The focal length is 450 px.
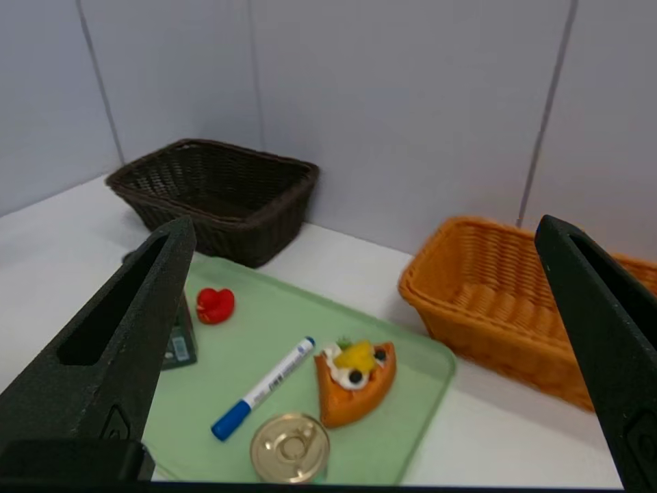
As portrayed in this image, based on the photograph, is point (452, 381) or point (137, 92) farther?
point (137, 92)

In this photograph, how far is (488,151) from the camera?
0.527 meters

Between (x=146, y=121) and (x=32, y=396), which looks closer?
(x=32, y=396)

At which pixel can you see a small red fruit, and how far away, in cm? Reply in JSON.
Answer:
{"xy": [215, 305], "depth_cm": 52.5}

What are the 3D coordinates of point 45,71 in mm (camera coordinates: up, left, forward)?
(308, 499, 774)

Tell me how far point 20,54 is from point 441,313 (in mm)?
794

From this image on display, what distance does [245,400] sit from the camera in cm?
42.1

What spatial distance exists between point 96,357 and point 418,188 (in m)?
0.558

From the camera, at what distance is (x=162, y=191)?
2.455 feet

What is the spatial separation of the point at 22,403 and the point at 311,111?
2.002 ft

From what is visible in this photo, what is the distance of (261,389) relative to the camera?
43.2 cm

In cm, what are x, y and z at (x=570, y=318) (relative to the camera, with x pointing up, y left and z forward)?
(-1.6, -5.4, 9.8)

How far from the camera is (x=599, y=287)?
0.287 feet

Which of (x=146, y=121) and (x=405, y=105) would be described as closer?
(x=405, y=105)

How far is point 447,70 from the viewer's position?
0.505 m

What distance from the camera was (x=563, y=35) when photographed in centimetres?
43.0

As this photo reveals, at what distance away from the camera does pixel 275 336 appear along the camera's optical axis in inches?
20.20

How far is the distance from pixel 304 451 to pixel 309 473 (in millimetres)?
18
